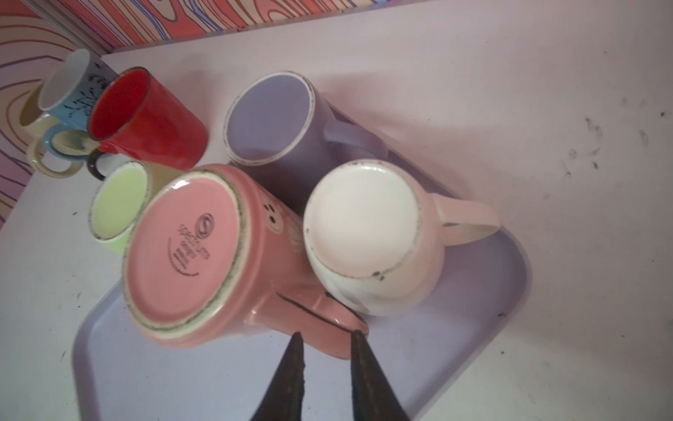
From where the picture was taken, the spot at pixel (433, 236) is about 0.100 m away.
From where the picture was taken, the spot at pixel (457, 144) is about 0.205 m away.
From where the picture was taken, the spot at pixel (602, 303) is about 0.145 m away.
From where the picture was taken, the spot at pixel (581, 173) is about 0.169 m away.
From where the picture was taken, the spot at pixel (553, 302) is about 0.152 m away.
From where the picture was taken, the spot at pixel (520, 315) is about 0.155 m away.
